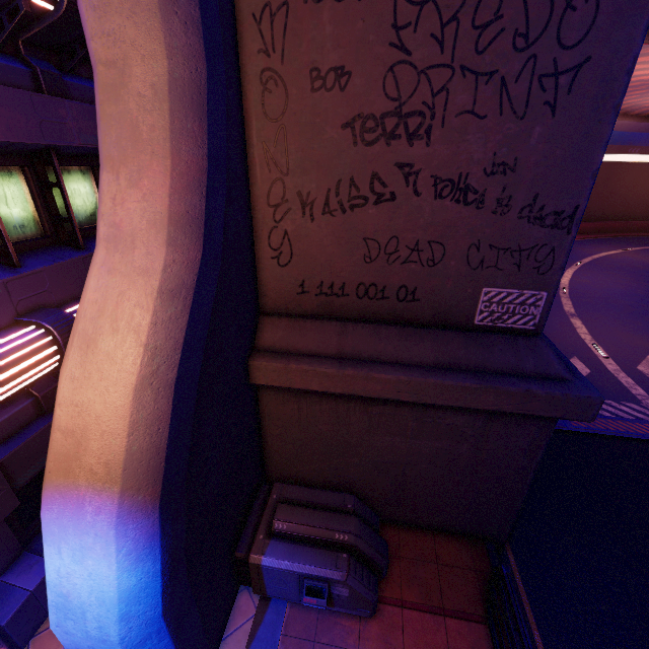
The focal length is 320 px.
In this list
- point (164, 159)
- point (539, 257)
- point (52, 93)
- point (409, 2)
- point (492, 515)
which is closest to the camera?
point (164, 159)

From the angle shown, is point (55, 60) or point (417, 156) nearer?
point (417, 156)

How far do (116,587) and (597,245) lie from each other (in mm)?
43513

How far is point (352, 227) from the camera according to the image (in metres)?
4.80

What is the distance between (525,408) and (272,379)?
12.8ft

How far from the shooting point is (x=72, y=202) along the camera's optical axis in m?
6.14

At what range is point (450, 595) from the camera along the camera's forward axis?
227 inches

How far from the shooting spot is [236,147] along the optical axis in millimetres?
4262

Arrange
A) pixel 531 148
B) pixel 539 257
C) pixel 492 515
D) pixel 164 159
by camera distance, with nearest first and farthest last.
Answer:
pixel 164 159 < pixel 531 148 < pixel 539 257 < pixel 492 515

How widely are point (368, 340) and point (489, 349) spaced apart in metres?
1.87

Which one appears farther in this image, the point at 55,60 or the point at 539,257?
the point at 55,60

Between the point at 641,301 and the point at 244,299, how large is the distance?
24592 mm

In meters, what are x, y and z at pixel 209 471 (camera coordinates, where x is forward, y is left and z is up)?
(4.25, 1.51, -1.92)

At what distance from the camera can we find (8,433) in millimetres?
4965

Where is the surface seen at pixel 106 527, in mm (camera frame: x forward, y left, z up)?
(2652, 1778, -1662)

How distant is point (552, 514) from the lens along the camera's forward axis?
289 inches

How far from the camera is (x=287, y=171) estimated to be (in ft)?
15.1

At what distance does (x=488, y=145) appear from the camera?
4098mm

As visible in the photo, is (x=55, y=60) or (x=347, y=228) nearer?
(x=347, y=228)

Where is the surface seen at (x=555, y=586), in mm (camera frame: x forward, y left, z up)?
(6070, -4316, -4904)

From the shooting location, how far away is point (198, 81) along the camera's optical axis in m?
2.97

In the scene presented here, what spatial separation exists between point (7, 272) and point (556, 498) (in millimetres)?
11539

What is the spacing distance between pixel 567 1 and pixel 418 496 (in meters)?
7.47
